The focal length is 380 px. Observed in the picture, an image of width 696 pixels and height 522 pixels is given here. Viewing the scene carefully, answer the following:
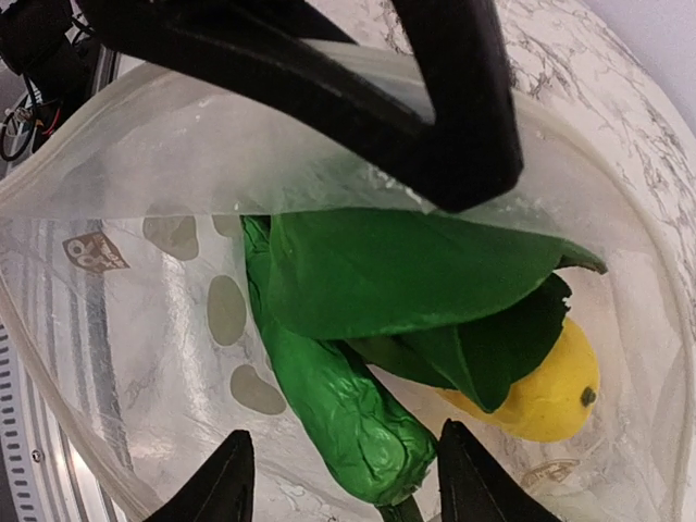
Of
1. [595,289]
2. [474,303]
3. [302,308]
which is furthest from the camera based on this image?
[595,289]

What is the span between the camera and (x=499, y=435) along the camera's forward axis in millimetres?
221

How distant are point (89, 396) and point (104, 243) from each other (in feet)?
0.41

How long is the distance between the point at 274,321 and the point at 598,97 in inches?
17.45

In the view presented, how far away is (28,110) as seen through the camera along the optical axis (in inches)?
12.06

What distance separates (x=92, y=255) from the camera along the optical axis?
0.876 feet

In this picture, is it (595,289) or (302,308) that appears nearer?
(302,308)

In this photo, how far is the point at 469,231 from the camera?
8.6 centimetres

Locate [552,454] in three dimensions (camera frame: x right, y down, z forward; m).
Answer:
(0.154, 0.141, 0.214)

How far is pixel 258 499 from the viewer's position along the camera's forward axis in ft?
0.68

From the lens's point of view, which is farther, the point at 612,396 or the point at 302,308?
the point at 612,396

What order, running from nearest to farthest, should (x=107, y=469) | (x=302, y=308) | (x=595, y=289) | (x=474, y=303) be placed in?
(x=474, y=303)
(x=302, y=308)
(x=107, y=469)
(x=595, y=289)

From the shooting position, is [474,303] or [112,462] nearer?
[474,303]

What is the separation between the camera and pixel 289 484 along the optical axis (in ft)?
0.69

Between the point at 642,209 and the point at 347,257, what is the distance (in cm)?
35.5

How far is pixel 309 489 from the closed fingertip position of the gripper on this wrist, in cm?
15.4

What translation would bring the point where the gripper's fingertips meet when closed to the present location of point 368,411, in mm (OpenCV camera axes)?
(7, -10, 4)

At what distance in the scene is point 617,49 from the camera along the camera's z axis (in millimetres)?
384

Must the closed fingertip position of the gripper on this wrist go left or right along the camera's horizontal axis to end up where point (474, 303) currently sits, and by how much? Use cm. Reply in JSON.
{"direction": "right", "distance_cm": 2.9}

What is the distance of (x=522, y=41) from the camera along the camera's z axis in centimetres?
36.7

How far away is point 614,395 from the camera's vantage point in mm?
227

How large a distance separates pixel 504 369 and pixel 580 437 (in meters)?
0.20

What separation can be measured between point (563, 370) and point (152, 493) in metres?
0.26

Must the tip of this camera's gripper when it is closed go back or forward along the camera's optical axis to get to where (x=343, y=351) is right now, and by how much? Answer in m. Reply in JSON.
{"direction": "forward", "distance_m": 0.018}

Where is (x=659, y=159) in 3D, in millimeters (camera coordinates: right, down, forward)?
(369, -114, 311)

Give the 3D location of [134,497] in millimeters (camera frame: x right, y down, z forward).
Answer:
(-146, 170, 202)

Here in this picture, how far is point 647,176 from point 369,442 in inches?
16.07
